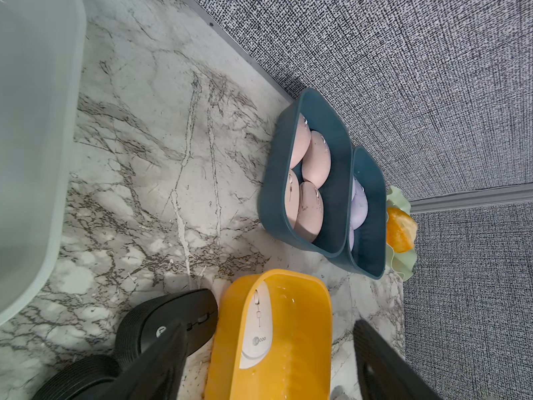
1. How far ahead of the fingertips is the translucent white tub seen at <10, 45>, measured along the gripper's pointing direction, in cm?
~15.0 centimetres
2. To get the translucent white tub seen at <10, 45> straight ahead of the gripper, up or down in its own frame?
Up
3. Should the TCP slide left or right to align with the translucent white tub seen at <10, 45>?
Left
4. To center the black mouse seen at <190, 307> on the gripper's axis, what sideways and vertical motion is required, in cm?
7.4 centimetres left, 9.9 centimetres down
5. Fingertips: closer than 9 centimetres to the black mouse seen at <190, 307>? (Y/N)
N
